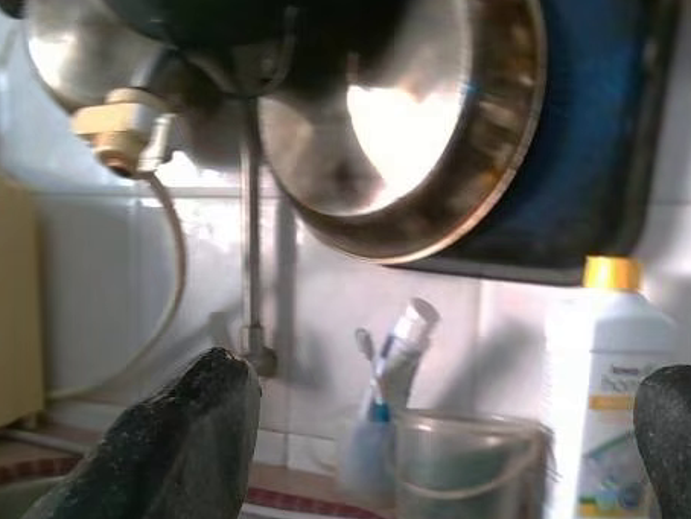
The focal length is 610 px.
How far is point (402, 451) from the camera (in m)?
0.48
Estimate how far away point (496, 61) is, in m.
0.44
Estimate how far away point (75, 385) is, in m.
0.71
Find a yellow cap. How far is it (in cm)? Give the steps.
Pixel: (605, 273)
Edges: (585, 271), (642, 275)
Size in pixels = sqrt((642 - 585)^2 + (275 - 271)^2) = 57 px
True size ≈ 4.0 cm
Depth = focal length * true size / size in pixels = 610 * 4.0 / 57 = 42.8 cm
